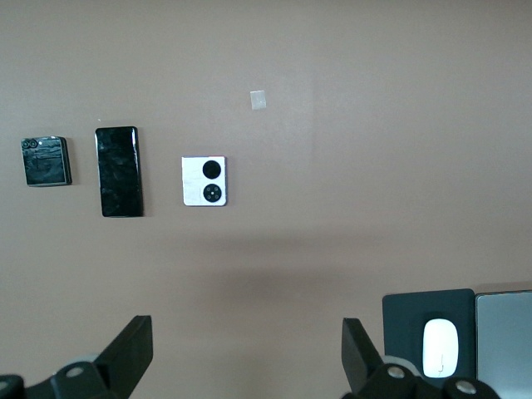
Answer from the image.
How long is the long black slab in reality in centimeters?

around 15.8cm

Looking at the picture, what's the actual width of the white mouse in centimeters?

around 6.2cm

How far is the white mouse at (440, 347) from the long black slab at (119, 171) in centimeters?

around 64.8cm

